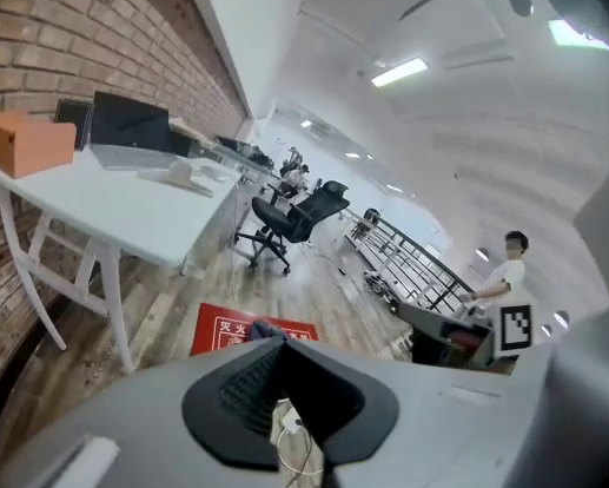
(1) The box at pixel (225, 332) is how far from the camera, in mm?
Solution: Approximately 354 mm
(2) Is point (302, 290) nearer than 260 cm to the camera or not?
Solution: Yes
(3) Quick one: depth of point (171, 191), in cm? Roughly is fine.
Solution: Approximately 31 cm
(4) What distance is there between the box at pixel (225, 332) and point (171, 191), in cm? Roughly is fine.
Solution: Approximately 34 cm
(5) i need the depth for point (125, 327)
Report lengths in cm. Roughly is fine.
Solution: Approximately 53 cm
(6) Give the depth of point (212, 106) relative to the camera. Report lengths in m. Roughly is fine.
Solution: Approximately 1.35 m
